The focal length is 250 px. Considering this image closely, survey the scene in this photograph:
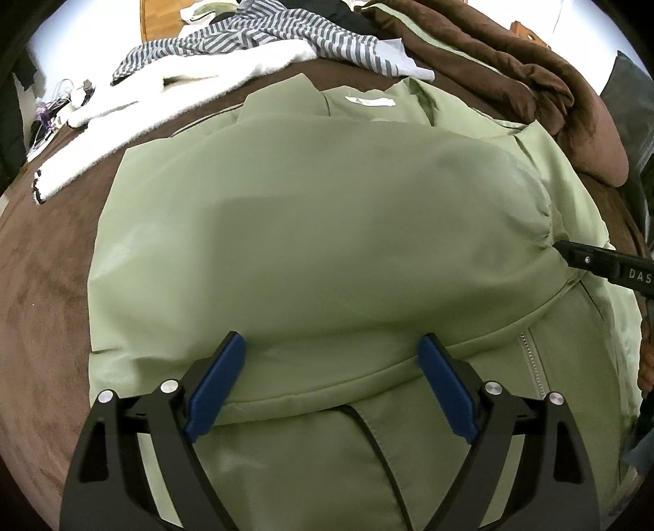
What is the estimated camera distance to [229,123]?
191 millimetres

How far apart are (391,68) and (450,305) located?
42.7 cm

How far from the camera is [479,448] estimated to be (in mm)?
41

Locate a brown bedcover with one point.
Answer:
(45, 286)

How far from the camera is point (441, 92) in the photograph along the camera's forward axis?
9.78 inches

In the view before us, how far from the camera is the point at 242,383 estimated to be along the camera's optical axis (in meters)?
0.095

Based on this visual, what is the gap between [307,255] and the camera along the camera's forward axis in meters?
0.110

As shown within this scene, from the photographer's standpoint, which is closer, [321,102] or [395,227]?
[395,227]

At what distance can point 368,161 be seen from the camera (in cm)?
13.7

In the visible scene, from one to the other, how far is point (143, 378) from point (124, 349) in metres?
0.018

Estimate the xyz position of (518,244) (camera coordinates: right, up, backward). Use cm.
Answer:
(12.4, 1.6, -12.7)

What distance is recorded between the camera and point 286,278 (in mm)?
107

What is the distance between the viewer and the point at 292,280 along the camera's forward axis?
107 millimetres

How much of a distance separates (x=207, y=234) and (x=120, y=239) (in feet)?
0.221

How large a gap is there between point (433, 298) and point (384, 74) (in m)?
0.426

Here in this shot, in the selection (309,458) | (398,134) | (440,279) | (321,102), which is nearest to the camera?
(309,458)

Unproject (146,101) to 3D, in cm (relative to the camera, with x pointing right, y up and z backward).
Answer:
(-26.2, 24.2, -22.5)

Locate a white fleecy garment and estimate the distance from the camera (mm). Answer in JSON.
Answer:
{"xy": [171, 93], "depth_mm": 238}

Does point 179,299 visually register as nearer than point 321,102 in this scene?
Yes
